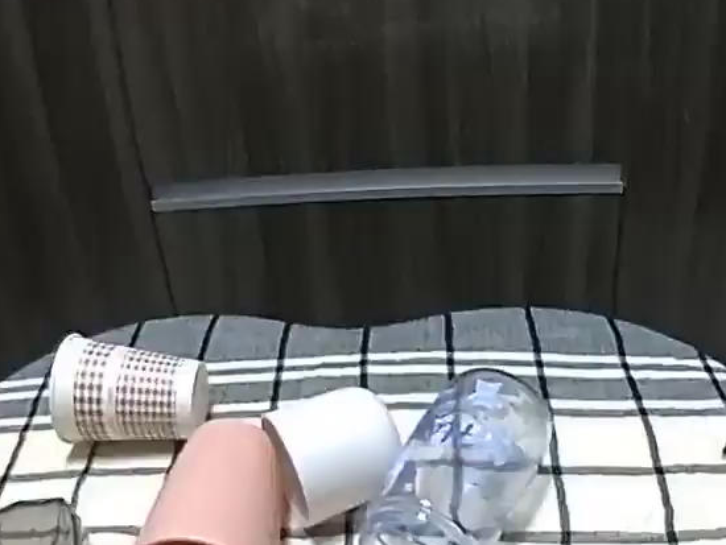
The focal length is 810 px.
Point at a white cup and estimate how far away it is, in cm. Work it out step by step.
Position in the image: (338, 442)
Opposite edges: (285, 468), (398, 435)
Apparent span = sqrt((398 - 285)^2 + (468 - 435)^2) = 118 px
Physical span: about 6.6 cm
Distance from the camera = focal length * physical span / apparent span = 810 * 6.6 / 118 = 45.3 cm
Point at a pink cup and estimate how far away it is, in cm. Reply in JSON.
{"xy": [206, 513], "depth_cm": 38.0}
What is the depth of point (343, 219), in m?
1.011
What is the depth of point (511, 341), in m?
0.599
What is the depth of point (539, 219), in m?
1.011
